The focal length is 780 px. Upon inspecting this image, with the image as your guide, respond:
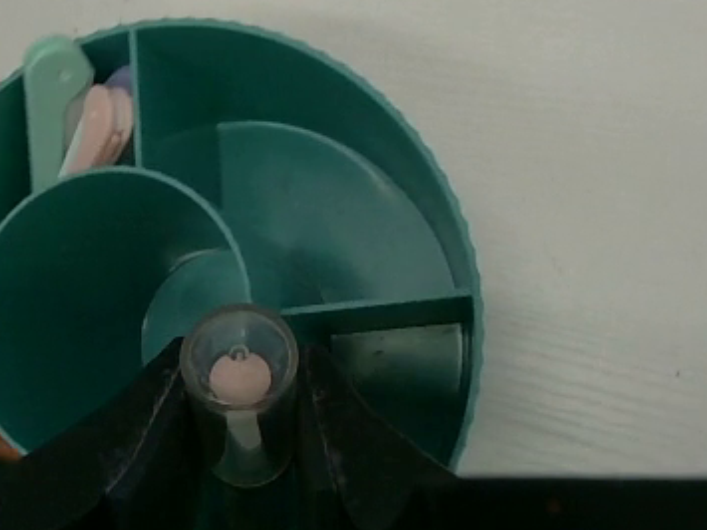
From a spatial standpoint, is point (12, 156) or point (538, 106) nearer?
point (12, 156)

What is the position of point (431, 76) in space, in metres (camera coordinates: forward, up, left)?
(0.274, 0.065, -0.027)

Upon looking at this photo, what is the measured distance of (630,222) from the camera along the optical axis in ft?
0.847

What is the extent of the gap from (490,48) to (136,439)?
0.711 ft

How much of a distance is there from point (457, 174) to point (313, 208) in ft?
0.196

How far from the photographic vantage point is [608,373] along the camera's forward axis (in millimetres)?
252

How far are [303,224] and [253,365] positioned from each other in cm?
11.6

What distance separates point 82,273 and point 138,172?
45mm

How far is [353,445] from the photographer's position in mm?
93

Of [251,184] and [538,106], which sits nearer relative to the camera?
[251,184]

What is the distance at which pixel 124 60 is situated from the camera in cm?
19.2

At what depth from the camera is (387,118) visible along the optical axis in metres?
0.178

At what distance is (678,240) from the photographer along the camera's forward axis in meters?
0.255

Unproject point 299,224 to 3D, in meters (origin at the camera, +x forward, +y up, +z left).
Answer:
(0.234, 0.012, 0.016)

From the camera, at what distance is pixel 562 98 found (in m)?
0.267

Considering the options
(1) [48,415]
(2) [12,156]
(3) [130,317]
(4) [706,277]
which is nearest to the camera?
(1) [48,415]

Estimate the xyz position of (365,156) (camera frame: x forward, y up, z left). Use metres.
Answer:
(0.227, 0.031, -0.003)

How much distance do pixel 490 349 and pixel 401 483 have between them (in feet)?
0.589

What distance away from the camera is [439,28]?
277 mm

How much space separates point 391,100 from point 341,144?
56 millimetres

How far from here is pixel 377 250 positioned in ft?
0.771

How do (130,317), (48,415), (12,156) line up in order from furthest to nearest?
1. (130,317)
2. (12,156)
3. (48,415)

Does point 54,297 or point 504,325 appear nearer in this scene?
point 54,297
